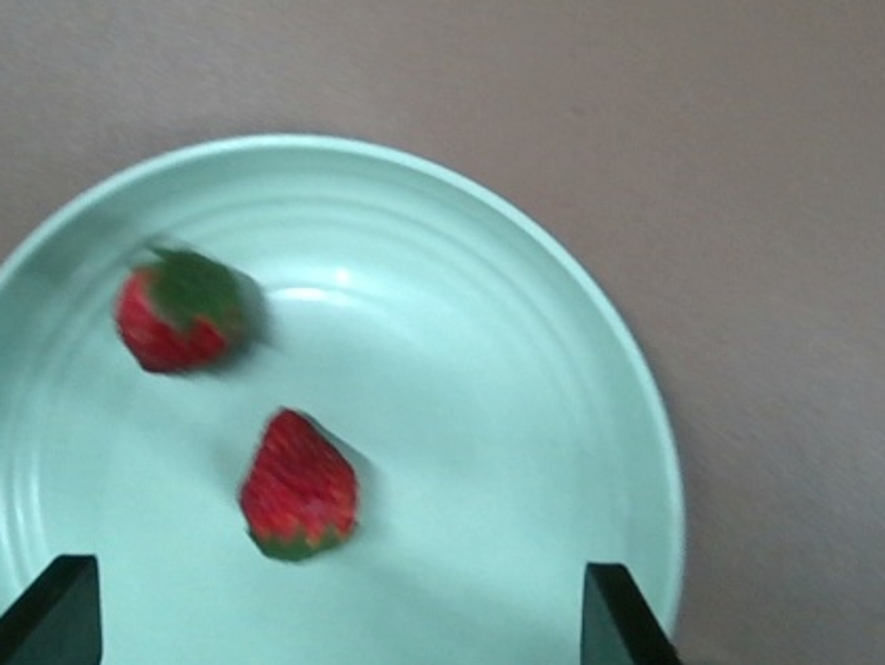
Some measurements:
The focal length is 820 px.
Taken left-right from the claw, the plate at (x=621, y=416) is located 6.8 centimeters to the right.
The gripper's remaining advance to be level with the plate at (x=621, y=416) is 4.6 centimeters.
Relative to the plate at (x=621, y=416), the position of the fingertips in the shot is lower.
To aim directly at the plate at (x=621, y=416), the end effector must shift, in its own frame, up.
